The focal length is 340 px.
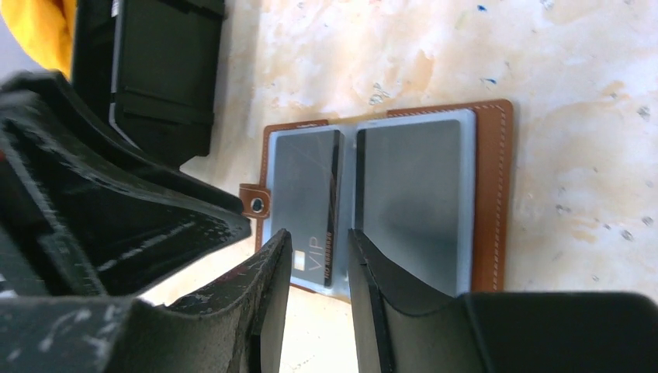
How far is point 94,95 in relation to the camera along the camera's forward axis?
30.3 cm

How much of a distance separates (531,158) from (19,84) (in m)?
0.217

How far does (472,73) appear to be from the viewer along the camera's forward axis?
152mm

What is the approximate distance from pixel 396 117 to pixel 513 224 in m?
0.071

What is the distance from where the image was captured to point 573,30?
0.128 metres

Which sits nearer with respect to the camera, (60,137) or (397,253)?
(60,137)

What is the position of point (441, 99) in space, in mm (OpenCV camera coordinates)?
(54, -43, 161)

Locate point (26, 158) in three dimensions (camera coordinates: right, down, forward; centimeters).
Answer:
(-11.0, -1.1, 12.0)

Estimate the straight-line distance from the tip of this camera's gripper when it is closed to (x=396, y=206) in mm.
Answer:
40

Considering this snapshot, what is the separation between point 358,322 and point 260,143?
0.552ft

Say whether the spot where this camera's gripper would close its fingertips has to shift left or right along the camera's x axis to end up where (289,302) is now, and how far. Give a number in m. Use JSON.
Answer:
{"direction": "left", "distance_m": 0.023}

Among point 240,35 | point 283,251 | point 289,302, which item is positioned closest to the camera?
point 283,251

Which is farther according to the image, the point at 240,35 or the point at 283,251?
the point at 240,35

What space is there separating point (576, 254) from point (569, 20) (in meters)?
0.090

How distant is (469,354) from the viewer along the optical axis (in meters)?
0.035

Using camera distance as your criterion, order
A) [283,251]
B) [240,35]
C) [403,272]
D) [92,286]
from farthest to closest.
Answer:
[240,35] → [92,286] → [283,251] → [403,272]

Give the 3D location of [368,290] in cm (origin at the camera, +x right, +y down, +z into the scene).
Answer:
(1.0, 2.5, 8.4)

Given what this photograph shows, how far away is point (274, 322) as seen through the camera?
0.324ft

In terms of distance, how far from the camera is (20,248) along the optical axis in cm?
13.0

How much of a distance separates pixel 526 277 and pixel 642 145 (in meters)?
0.061

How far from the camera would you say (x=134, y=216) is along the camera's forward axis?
0.159m

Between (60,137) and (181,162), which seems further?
(181,162)

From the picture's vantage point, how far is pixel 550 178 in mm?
131

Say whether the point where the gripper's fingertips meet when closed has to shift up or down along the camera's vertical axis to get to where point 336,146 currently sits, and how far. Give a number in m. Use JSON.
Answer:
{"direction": "up", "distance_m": 0.044}

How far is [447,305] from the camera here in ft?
0.134

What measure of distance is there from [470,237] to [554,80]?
71mm

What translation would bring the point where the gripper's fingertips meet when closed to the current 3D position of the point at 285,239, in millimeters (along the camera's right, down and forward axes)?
(-13, -1, -17)
